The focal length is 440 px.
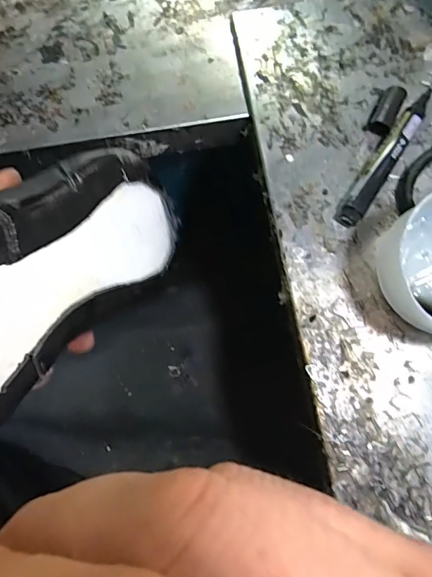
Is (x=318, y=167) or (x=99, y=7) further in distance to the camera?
(x=99, y=7)

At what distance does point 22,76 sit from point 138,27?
4.27 inches

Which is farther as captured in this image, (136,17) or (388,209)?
(136,17)

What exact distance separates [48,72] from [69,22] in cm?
5.2

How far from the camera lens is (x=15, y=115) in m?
0.349

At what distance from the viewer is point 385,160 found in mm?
325

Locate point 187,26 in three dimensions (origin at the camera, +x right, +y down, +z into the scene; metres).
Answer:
(-0.025, -0.226, 0.369)

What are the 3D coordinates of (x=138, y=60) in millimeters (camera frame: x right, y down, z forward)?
(-66, -193, 362)

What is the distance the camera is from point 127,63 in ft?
1.184

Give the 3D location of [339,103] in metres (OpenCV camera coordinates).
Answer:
(0.097, -0.148, 0.350)

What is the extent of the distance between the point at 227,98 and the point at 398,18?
15.9 cm

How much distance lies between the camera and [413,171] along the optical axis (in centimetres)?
32.7

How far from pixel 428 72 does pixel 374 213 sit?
5.23 inches

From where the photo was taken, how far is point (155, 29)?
0.369 m

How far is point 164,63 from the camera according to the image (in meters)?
0.361

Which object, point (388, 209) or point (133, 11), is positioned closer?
point (388, 209)

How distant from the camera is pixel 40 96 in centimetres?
35.1

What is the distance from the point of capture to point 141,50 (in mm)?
364

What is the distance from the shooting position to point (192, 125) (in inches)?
13.93

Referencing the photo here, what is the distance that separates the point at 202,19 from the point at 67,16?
118mm

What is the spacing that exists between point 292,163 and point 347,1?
6.35 inches
